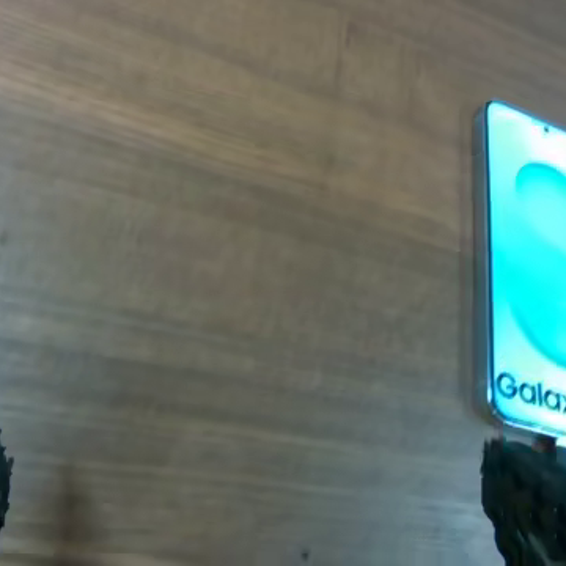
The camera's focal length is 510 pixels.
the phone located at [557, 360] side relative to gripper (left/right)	Right
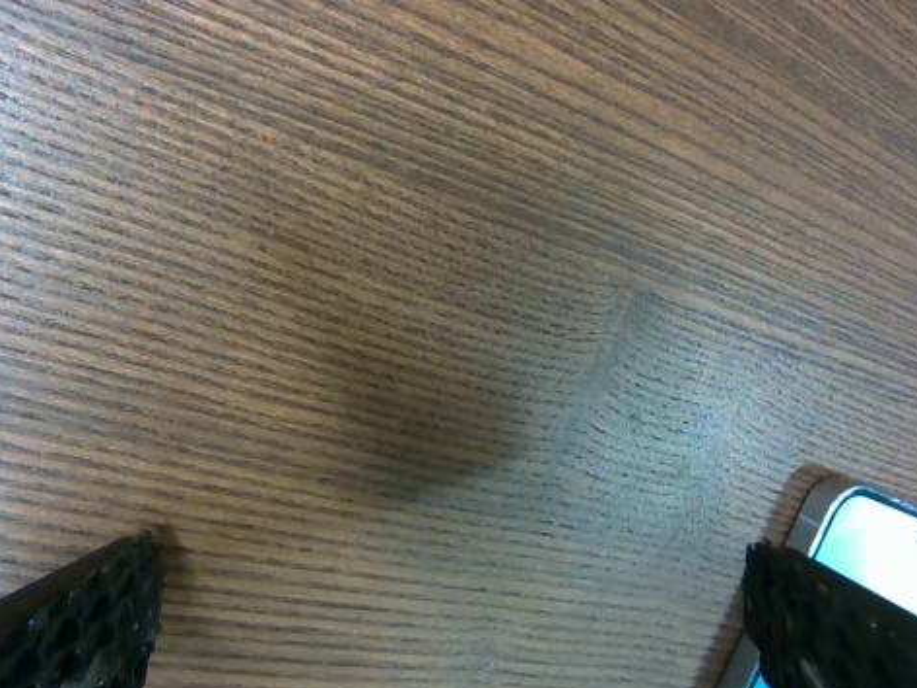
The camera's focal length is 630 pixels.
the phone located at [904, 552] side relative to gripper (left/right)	Right
